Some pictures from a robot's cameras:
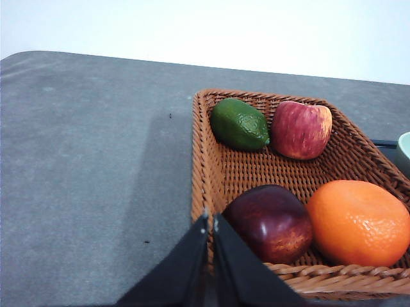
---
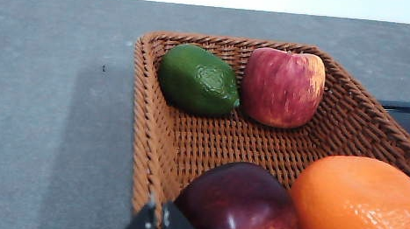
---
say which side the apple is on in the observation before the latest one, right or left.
right
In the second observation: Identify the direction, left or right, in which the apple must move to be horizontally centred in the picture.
left
